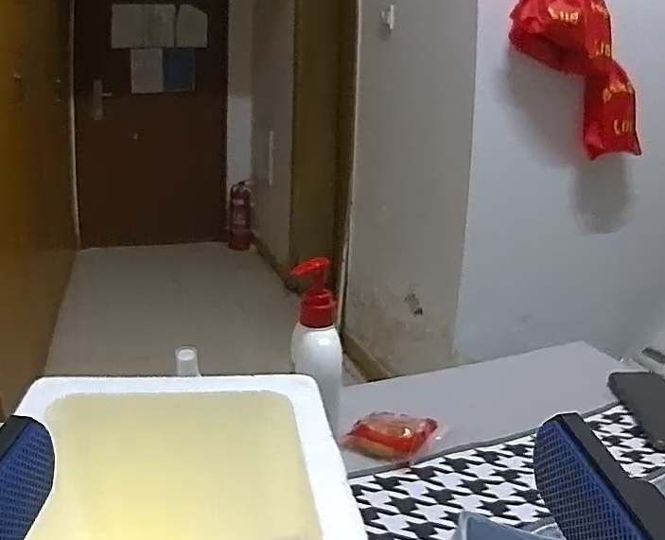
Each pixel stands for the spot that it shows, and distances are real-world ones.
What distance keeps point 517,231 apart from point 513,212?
0.06 meters

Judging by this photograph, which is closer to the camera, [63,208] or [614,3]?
[614,3]

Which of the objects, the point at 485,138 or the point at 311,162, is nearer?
the point at 485,138

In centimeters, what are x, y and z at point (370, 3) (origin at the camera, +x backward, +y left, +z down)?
(-197.0, -14.9, -97.0)

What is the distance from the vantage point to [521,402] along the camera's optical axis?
63.6 centimetres

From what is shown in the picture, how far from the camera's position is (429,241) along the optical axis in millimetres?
1737

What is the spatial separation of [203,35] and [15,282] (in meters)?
2.49

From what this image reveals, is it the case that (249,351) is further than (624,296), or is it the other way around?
(249,351)

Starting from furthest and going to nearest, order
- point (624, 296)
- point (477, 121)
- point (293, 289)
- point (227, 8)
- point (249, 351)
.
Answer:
point (227, 8)
point (293, 289)
point (249, 351)
point (624, 296)
point (477, 121)

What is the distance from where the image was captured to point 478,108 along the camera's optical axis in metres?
1.45

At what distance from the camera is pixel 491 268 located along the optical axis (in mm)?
1606

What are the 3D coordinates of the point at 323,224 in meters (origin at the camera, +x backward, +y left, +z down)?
(-3.006, 0.048, -0.233)

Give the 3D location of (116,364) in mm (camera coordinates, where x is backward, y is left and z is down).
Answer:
(-2238, 872, 391)

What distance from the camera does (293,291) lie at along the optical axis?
3150mm

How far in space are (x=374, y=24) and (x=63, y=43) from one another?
6.934 ft

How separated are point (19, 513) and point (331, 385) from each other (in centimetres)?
37.5

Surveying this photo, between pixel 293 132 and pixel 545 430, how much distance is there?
2908mm

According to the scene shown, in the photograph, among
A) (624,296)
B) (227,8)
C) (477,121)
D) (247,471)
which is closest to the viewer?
(247,471)

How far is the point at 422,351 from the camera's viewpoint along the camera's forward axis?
72.12 inches

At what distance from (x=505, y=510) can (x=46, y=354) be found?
2192 millimetres

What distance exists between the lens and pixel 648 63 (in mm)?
1613

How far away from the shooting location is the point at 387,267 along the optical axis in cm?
203.6

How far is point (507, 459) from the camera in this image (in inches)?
20.83
